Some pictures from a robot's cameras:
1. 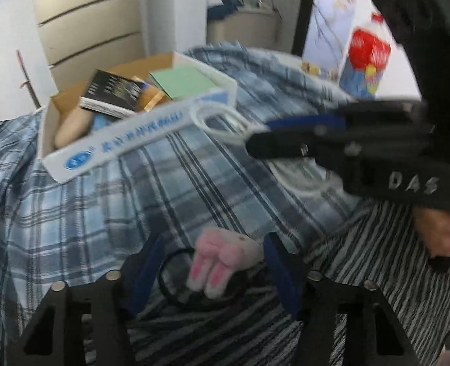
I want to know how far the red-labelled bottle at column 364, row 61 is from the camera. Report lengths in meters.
0.278 m

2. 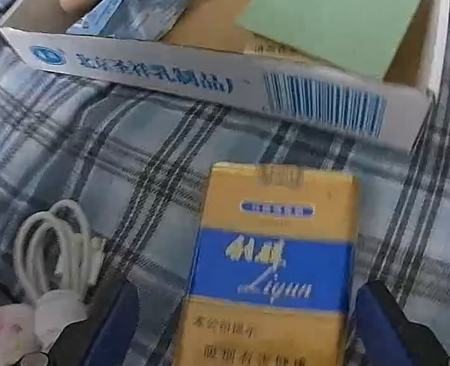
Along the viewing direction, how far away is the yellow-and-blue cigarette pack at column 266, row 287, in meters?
0.118 m

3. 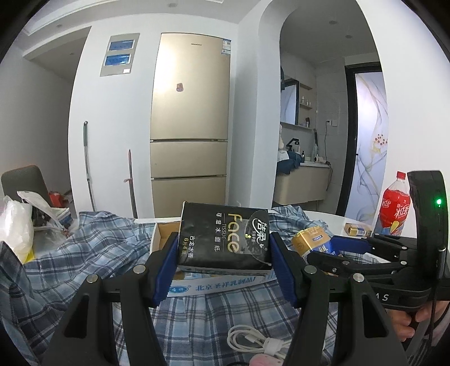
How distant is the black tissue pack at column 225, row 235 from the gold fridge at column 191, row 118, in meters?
1.060 m

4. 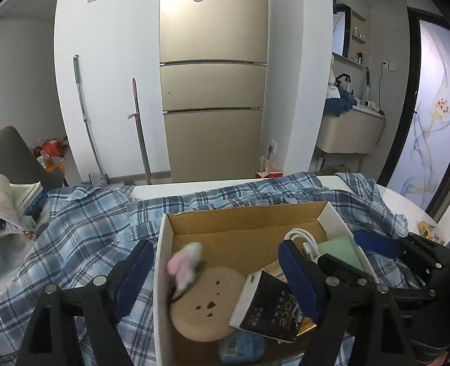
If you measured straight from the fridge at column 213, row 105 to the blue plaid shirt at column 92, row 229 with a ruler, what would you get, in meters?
0.824 m

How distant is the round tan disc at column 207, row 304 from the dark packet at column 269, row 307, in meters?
0.057 m

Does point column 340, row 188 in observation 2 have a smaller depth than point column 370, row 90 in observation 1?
yes

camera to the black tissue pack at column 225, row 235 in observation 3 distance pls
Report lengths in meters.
0.110 m

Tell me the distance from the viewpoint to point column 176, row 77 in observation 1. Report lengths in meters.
0.242 m

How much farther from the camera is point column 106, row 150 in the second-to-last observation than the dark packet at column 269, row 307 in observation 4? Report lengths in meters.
1.169 m

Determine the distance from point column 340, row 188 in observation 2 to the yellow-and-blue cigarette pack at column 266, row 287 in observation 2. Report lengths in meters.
0.043 m

